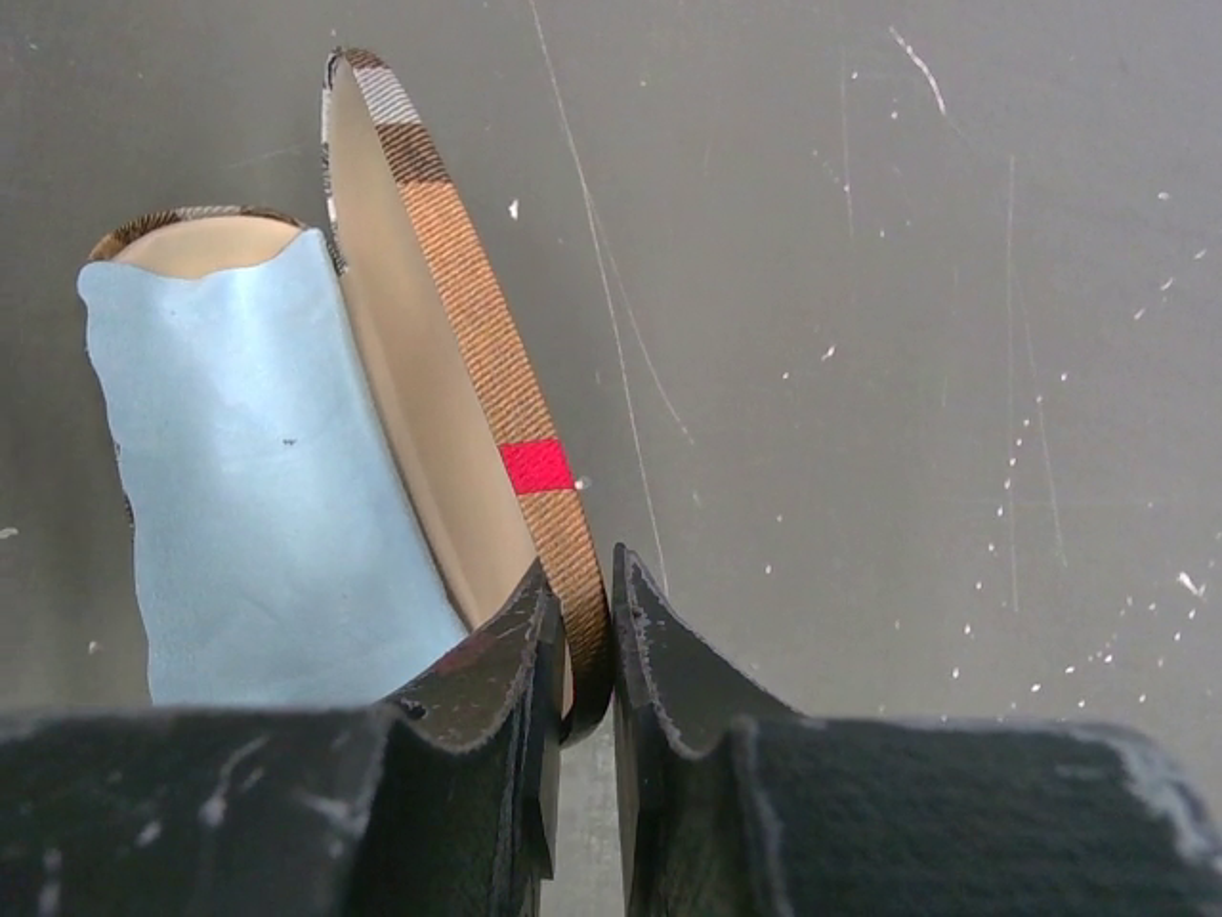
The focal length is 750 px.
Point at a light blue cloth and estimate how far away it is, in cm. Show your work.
Pixel: (291, 587)
Edges: (131, 500), (389, 454)
Span in the image = sqrt((389 - 131)^2 + (500 - 454)^2) = 262 px
Physical span: about 6.1 cm
Depth = focal length * physical span / span in the image = 750 * 6.1 / 262 = 17.5 cm
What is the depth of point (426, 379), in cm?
18.4
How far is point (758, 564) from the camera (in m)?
0.230
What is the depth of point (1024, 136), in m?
0.301
